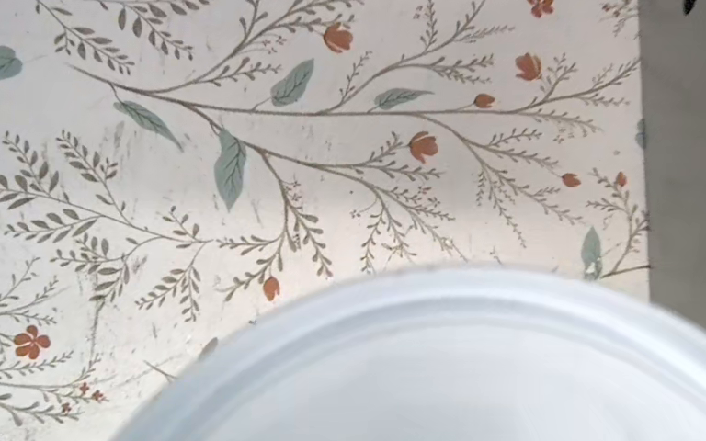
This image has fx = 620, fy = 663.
1. In this image, is the spot at pixel <104, 394> over 13 cm away from the camera?
Options: No | Yes
Yes
2. Quick one: depth of the spot at pixel <630, 196>?
Options: 31 cm | 21 cm
31 cm
3. What's the camera's distance to the spot at pixel <488, 118>?
Options: 33 cm | 4 cm | 8 cm | 16 cm
33 cm
